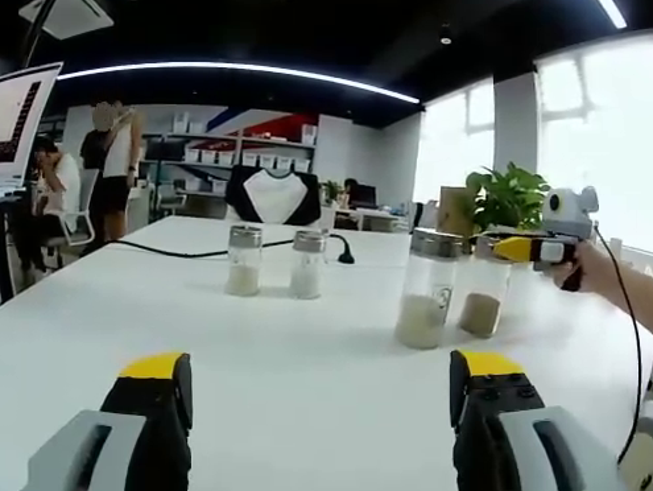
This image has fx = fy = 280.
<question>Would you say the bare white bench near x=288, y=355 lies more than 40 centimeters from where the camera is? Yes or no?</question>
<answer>No.</answer>
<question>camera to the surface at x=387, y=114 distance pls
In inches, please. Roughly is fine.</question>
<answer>It's 188 inches away.</answer>
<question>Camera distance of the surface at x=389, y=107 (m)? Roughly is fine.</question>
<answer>About 4.54 meters.</answer>
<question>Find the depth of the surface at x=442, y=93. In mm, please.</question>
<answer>I'd estimate 3304 millimeters.</answer>
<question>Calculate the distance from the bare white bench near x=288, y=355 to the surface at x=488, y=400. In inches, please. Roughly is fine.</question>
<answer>That's roughly 8 inches.</answer>
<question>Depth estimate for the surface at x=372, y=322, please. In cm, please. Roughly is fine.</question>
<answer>That's 33 centimeters.</answer>
